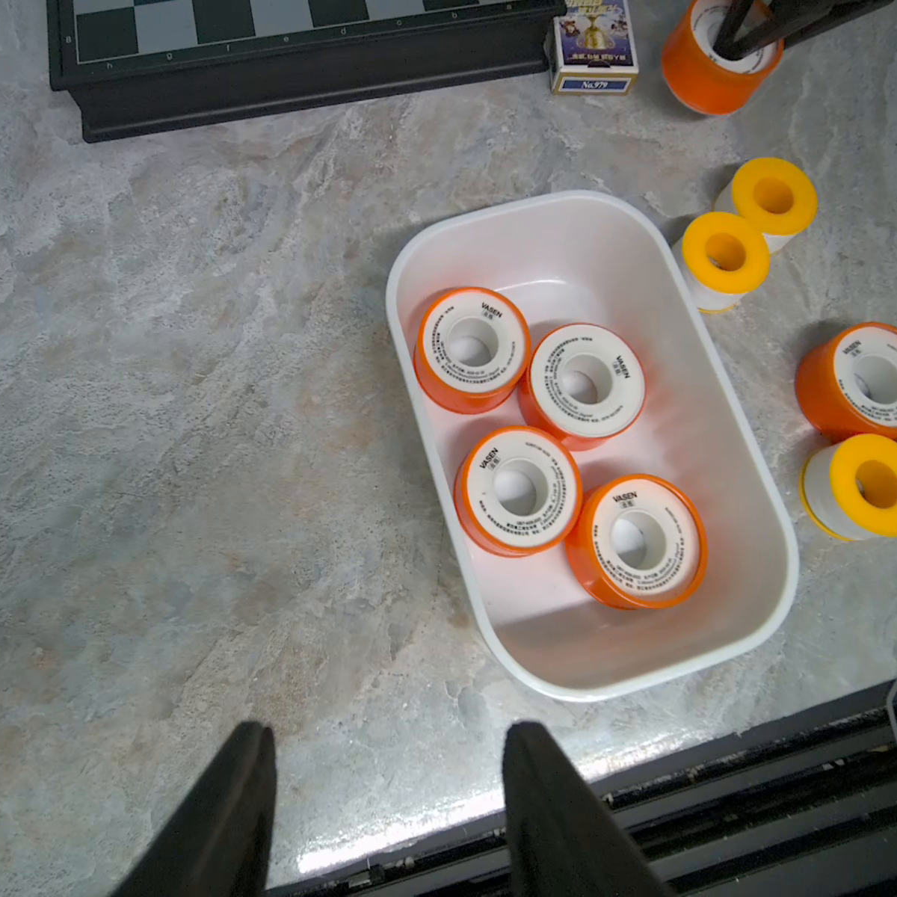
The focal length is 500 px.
I need the distance from the fingertips to the orange plastic spool located at (869,378). Use inches. Write numbers in words. -> sixteen inches
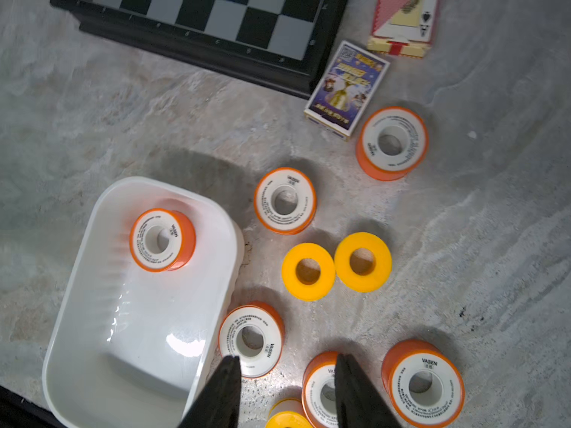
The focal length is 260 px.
I need the distance from the fingertips to the shallow white plastic tray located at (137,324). Use inches. Write numbers in words. -> eleven inches
